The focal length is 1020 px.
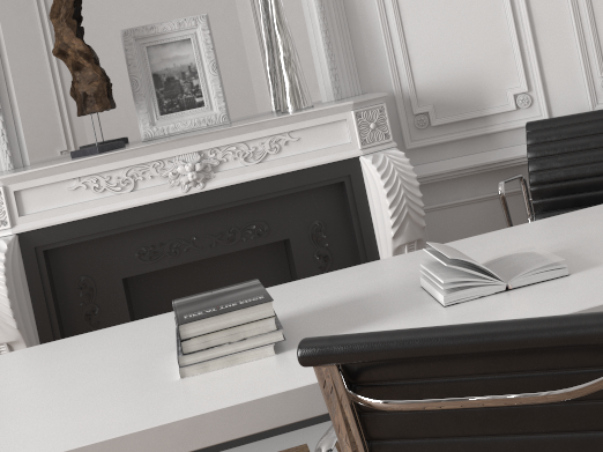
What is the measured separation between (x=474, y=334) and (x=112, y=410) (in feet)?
2.86

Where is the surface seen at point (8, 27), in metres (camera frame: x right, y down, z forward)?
(-1.09, -0.74, 3.84)

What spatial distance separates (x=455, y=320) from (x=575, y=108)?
7.24ft

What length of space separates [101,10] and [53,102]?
1.26 ft

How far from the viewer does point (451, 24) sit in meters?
3.99

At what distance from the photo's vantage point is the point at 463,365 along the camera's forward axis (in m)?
1.41

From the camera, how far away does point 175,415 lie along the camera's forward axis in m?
1.85

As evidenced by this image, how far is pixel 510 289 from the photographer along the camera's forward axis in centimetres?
216

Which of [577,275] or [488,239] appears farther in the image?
[488,239]

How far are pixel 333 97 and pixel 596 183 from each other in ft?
3.51

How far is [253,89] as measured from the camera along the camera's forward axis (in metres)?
3.99

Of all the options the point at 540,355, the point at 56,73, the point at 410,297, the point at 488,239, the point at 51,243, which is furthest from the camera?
the point at 56,73

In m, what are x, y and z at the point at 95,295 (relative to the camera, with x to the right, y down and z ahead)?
(-0.72, 0.23, 3.74)

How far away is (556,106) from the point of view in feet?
13.1

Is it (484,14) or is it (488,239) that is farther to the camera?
(484,14)

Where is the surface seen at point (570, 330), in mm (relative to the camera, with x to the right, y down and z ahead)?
(330, 127, 1267)

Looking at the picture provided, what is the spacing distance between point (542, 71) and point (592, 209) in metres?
1.33

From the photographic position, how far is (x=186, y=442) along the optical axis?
6.02ft

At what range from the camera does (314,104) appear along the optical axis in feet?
13.2

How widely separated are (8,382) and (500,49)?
2387 millimetres

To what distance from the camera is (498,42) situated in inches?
157

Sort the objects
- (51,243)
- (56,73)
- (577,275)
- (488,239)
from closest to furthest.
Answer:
(577,275) < (488,239) < (51,243) < (56,73)

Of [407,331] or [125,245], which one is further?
[125,245]
